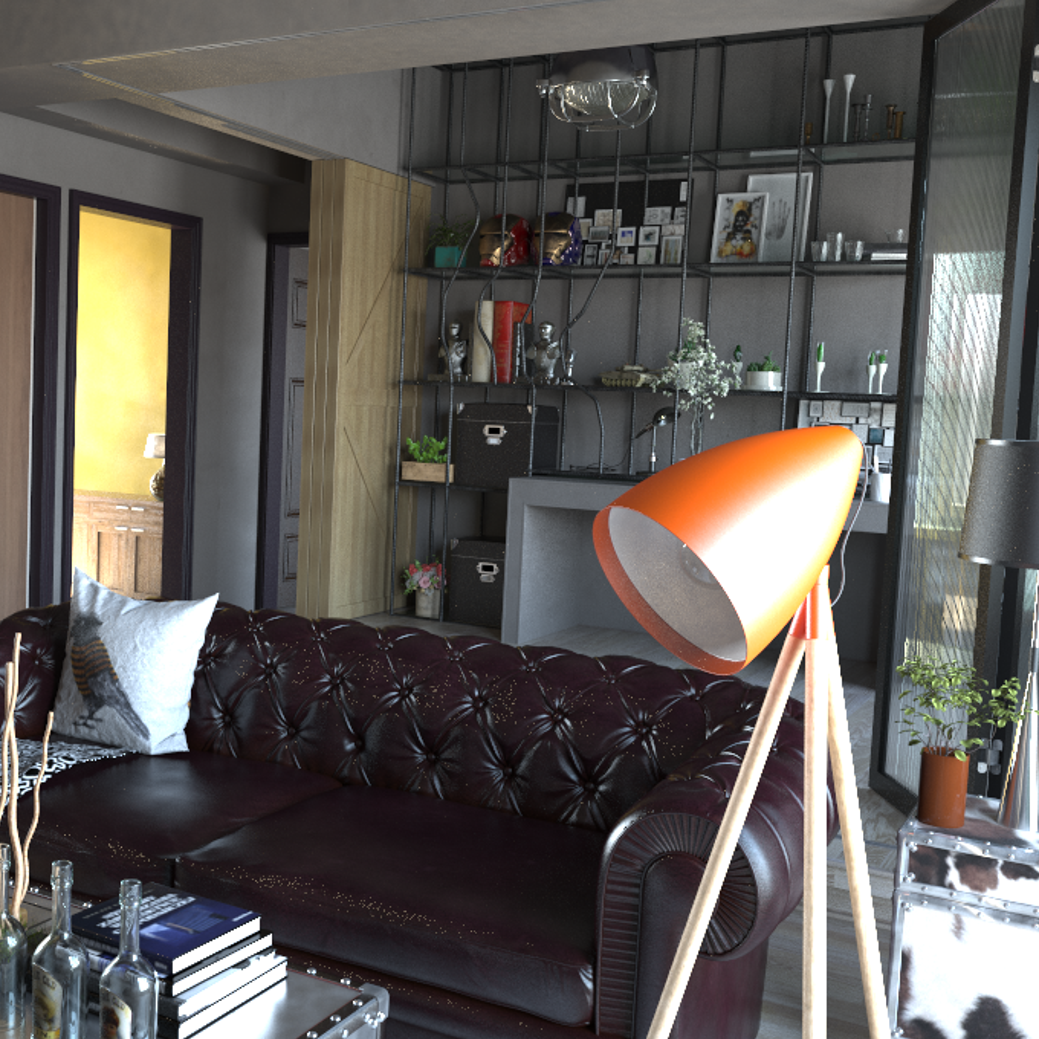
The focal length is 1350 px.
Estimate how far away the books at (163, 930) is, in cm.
229.6
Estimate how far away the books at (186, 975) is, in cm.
229.8
